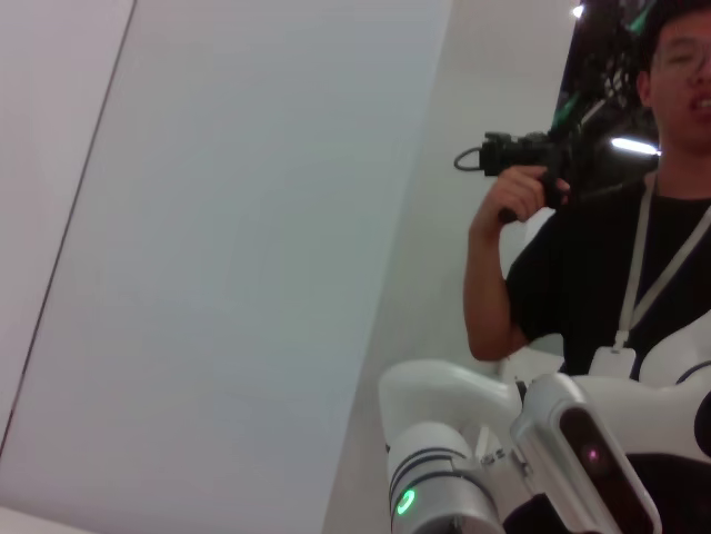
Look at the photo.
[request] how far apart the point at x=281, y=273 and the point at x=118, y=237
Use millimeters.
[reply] 191
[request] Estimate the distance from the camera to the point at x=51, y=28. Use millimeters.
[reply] 677
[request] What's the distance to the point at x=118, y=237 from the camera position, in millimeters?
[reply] 785
